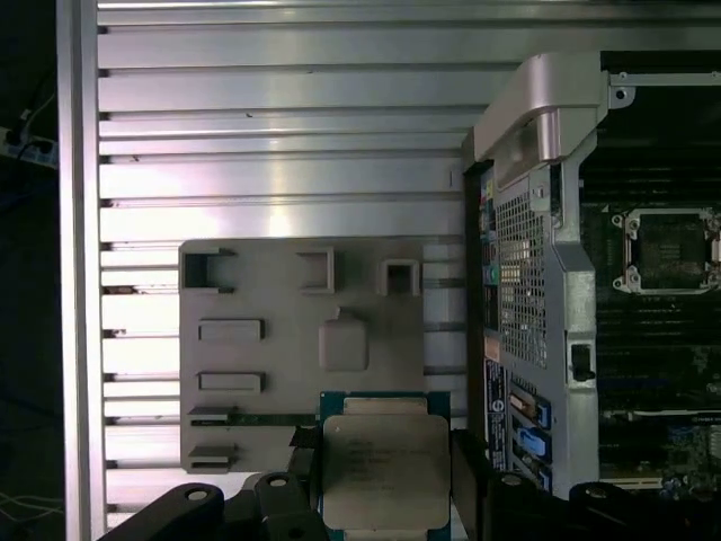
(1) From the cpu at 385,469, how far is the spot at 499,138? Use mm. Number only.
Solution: 231
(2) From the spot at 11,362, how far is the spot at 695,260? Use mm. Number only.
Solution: 1499
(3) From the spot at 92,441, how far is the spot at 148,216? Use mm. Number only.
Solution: 210
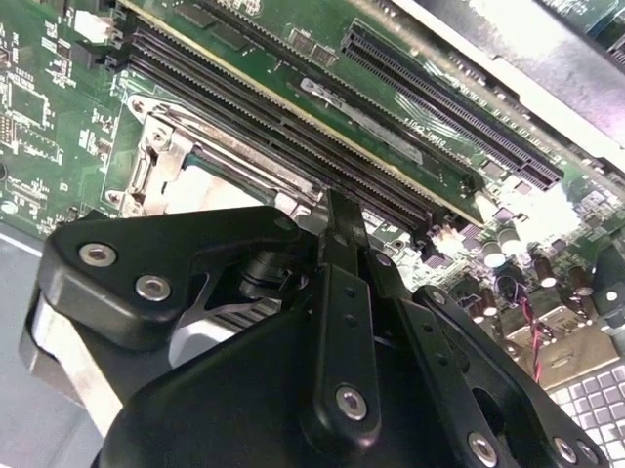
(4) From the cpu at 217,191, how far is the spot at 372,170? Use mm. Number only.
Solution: 68
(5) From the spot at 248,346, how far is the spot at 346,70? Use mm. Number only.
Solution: 103
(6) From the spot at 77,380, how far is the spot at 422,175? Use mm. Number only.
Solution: 108
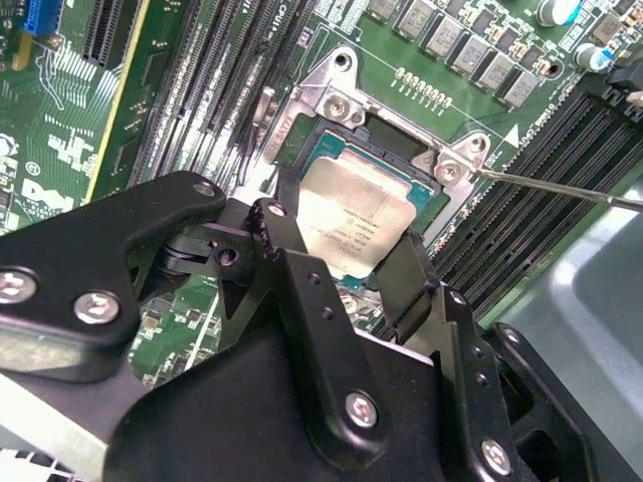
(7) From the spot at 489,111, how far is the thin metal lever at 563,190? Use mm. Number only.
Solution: 42
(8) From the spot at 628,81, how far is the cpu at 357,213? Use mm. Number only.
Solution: 91
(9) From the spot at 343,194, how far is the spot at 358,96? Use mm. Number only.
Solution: 33
